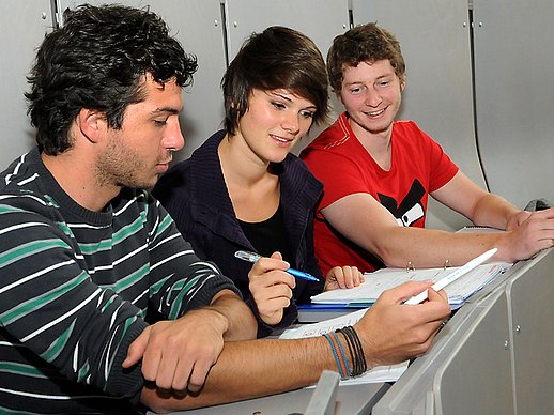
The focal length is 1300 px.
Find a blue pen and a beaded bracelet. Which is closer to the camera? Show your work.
Blue pen: pixel (258, 256), depth ≈ 201.0 cm
Beaded bracelet: pixel (354, 350), depth ≈ 172.0 cm
Depths: 172.0 < 201.0
Closer to the camera: beaded bracelet
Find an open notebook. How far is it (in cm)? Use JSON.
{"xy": [414, 275], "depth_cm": 219.0}
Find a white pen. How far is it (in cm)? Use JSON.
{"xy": [452, 276], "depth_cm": 184.1}
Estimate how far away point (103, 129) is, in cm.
183.8
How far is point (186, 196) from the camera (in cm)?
220.7
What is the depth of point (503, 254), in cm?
226.8
